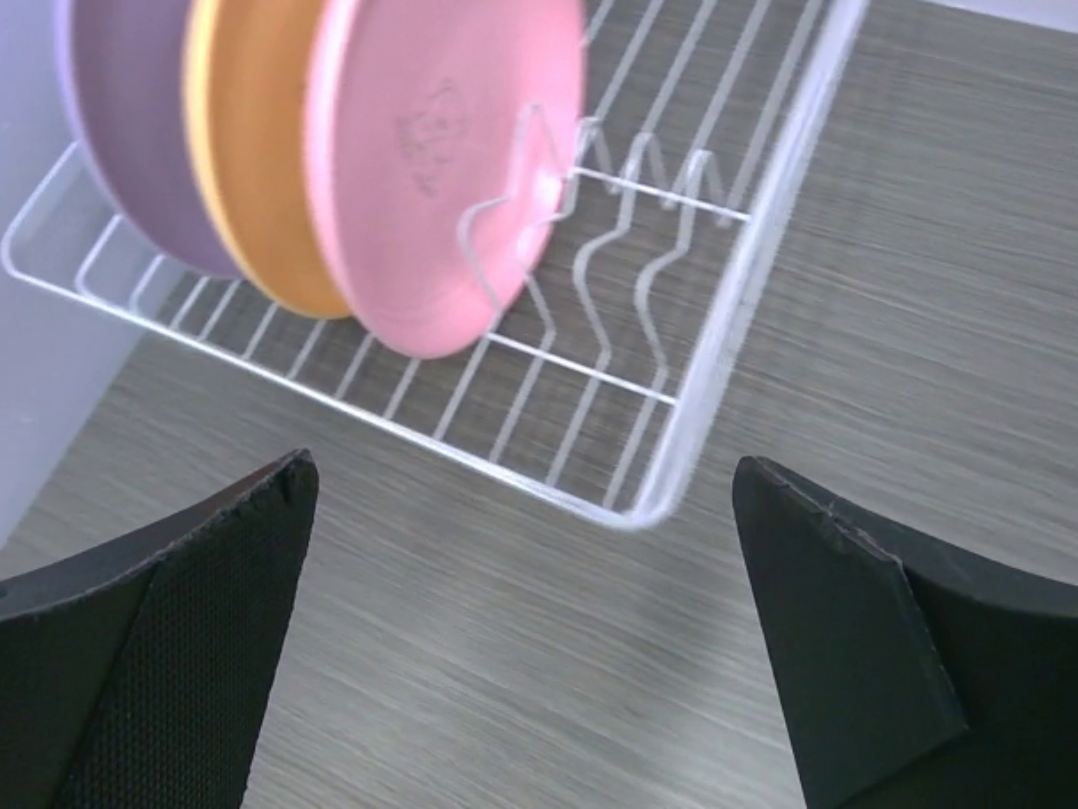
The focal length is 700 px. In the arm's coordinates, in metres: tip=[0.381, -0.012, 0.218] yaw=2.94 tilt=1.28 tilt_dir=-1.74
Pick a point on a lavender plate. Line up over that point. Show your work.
Lavender plate: at (123, 6)
Spot straight below the gripper: (578, 586)
Gap right in the image ≈ -0.160 m
Gap up in the image ≈ 0.192 m
Image right, in the arm's axes = (cos(yaw), sin(yaw)) = (cos(2.94), sin(2.94)) = (-0.980, 0.200)
Image up, in the arm's axes = (-sin(yaw), cos(yaw)) = (-0.200, -0.980)
Move = gap right × image right + gap up × image up = -0.160 × (-0.980, 0.200) + 0.192 × (-0.200, -0.980) = (0.118, -0.220) m
New position = tip + move = (0.381, -0.012) + (0.118, -0.220) = (0.499, -0.232) m
Distance to move = √(0.118² + (-0.220)²) = 0.250 m
Lined up before moving (within 0.02 m)? 0.250 ≥ 0.02, so no
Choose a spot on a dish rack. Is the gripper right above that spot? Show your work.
Dish rack: at (584, 405)
Spot straight below the gripper: (578, 586)
Gap right in the image ≈ 0.004 m
Gap up in the image ≈ 0.090 m
Image right, in the arm's axes = (cos(yaw), sin(yaw)) = (cos(2.94), sin(2.94)) = (-0.980, 0.200)
Image up, in the arm's axes = (-sin(yaw), cos(yaw)) = (-0.200, -0.980)
Move = gap right × image right + gap up × image up = 0.004 × (-0.980, 0.200) + 0.090 × (-0.200, -0.980) = (-0.022, -0.087) m
New position = tip + move = (0.381, -0.012) + (-0.022, -0.087) = (0.359, -0.099) m
Distance to move = √((-0.022)² + (-0.087)²) = 0.090 m
Lined up (within 0.02 m)? 0.090 ≥ 0.02, so no
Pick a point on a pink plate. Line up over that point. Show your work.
Pink plate: at (445, 94)
Spot straight below the gripper: (578, 586)
Gap right in the image ≈ -0.048 m
Gap up in the image ≈ 0.192 m
Image right, in the arm's axes = (cos(yaw), sin(yaw)) = (cos(2.94), sin(2.94)) = (-0.980, 0.200)
Image up, in the arm's axes = (-sin(yaw), cos(yaw)) = (-0.200, -0.980)
Move = gap right × image right + gap up × image up = -0.048 × (-0.980, 0.200) + 0.192 × (-0.200, -0.980) = (0.009, -0.198) m
New position = tip + move = (0.381, -0.012) + (0.009, -0.198) = (0.390, -0.210) m
Distance to move = √(0.009² + (-0.198)²) = 0.198 m
Lined up before moving (within 0.02 m)? 0.198 ≥ 0.02, so no
